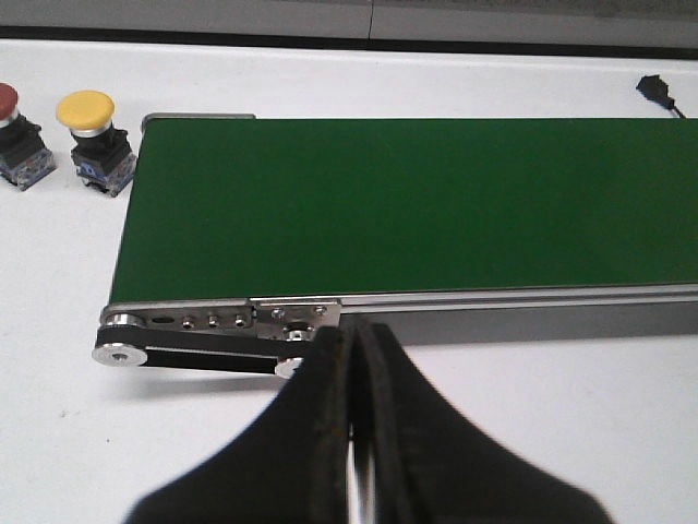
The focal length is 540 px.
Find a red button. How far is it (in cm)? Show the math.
Location: (8, 95)
Opposite edges: (9, 85), (9, 116)
Size in pixels = 116 − 85 = 31 px
True size ≈ 2.3 cm
Distance from the camera = focal length × true size ÷ size in pixels = 540 × 2.3 ÷ 31 = 40.1 cm
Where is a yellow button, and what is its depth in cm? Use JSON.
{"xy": [83, 109], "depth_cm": 38.1}
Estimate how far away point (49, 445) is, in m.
0.32
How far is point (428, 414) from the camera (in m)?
0.08
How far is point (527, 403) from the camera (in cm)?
35.8
